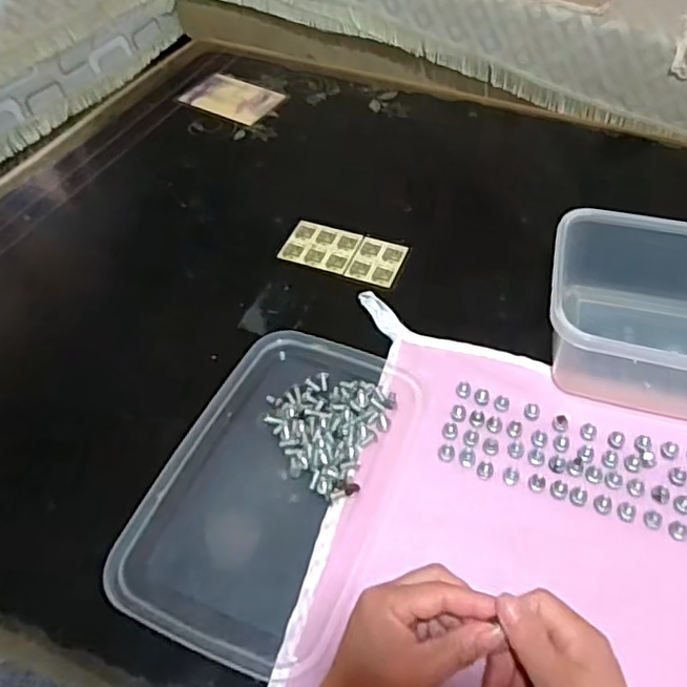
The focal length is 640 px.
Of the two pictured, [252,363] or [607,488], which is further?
[252,363]

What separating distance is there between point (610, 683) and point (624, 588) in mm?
103

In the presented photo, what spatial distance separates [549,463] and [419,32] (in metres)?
1.063

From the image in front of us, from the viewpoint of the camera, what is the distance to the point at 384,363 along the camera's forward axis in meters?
0.585

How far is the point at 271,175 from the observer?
75.8 centimetres

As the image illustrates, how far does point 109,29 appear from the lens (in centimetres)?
138.9

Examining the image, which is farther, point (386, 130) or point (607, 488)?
point (386, 130)

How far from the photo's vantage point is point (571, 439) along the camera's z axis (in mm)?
521

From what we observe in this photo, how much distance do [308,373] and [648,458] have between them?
285 millimetres

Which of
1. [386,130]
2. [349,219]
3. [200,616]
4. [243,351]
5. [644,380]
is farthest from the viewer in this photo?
[386,130]

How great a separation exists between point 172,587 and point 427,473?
192 mm

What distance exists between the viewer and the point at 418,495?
1.689 ft

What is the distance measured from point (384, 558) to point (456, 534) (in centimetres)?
5.4

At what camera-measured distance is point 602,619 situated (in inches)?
17.87

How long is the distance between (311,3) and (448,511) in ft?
3.996

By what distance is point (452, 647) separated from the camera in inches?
15.78

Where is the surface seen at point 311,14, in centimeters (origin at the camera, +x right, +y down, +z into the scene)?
(-7.1, -74.3, 135.6)

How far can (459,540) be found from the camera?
1.617 feet

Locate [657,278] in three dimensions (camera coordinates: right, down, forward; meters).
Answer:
(0.307, -0.063, 0.598)

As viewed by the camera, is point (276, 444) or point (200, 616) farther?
point (276, 444)

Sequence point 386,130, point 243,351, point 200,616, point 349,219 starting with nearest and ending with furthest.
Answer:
point 200,616 < point 243,351 < point 349,219 < point 386,130

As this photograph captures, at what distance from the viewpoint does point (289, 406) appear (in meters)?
0.561

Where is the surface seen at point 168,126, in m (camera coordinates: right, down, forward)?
(-0.224, -0.285, 0.825)
